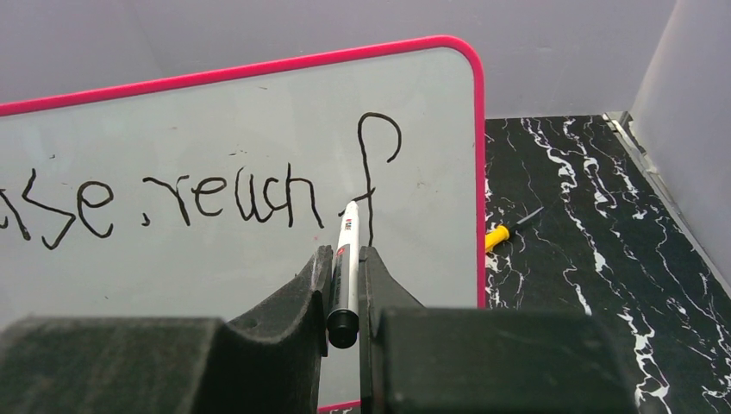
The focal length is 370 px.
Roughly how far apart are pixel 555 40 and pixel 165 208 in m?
0.575

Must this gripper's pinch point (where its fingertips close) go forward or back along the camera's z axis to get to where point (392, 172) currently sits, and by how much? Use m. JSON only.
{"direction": "forward", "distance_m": 0.091}

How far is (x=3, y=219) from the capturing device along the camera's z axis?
0.221m

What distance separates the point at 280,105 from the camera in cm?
21.6

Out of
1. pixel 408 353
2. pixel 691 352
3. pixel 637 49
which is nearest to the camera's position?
pixel 408 353

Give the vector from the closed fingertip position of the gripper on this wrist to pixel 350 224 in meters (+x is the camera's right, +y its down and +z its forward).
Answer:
(0.000, -0.011, 0.039)

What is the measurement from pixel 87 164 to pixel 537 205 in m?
0.466

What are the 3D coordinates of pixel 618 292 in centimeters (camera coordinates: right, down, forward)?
(26.3, 8.5, 38.5)

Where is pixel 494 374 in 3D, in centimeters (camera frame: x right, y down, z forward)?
(1.1, 1.4, 3.1)

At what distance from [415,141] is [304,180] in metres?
0.074

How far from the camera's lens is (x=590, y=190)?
491 millimetres

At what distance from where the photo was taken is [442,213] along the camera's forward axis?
0.257 meters

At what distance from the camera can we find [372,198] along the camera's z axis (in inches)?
9.70

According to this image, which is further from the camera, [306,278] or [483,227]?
[483,227]

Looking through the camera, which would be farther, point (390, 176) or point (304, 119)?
point (390, 176)

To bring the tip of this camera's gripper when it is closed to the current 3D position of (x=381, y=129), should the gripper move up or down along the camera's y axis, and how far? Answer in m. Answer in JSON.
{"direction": "up", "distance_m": 0.067}

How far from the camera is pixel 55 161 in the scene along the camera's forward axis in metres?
0.212

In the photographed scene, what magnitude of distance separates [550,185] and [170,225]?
46.2 cm

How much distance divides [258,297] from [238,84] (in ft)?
0.475

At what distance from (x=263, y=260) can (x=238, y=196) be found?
0.049 m

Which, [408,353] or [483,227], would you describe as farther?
[483,227]

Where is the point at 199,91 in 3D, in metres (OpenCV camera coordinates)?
(-0.093, -0.067, 0.207)

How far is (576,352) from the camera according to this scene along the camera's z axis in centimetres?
3.2

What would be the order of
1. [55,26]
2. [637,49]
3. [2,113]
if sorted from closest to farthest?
[2,113]
[637,49]
[55,26]

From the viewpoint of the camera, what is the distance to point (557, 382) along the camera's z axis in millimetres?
30

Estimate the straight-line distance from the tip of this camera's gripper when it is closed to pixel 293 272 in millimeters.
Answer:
124

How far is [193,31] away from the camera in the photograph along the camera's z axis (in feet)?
1.915
